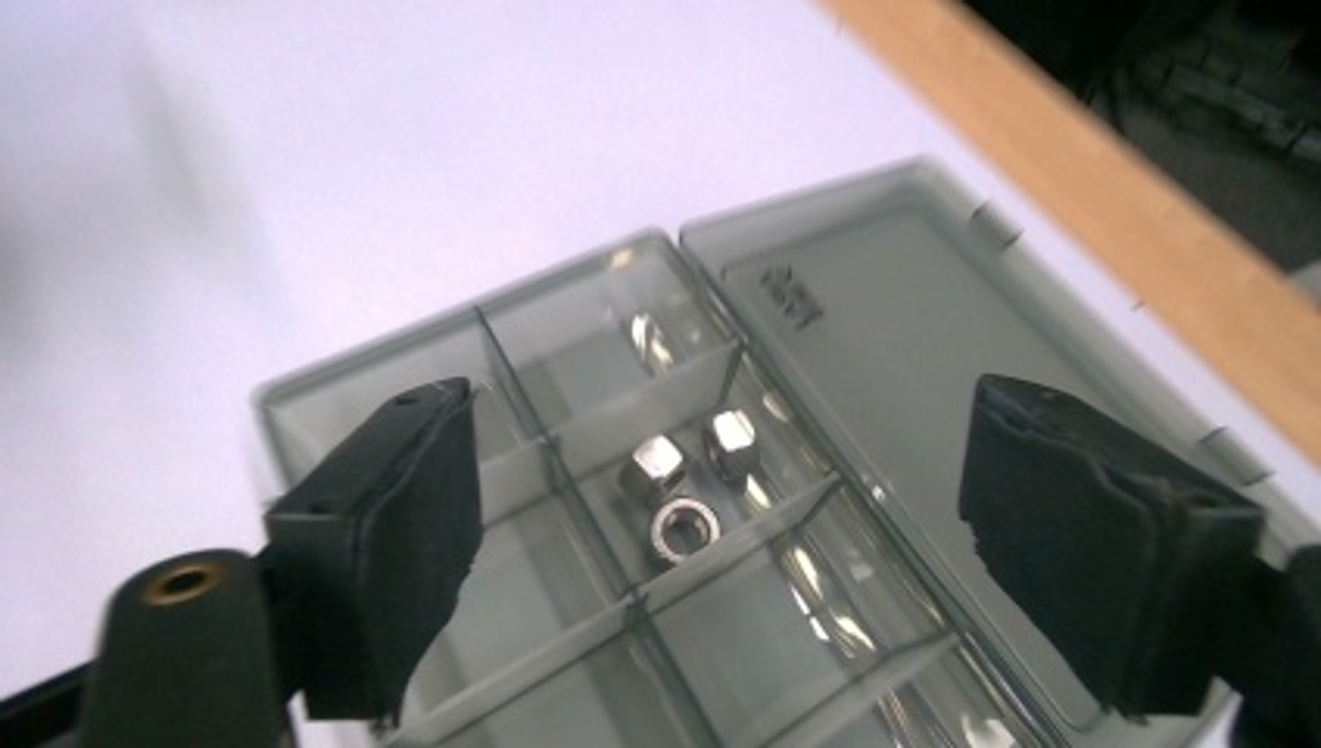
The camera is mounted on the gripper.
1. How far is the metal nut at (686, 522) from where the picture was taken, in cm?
21 cm
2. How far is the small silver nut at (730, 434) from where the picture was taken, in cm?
22 cm
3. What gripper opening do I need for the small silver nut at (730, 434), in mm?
16 mm
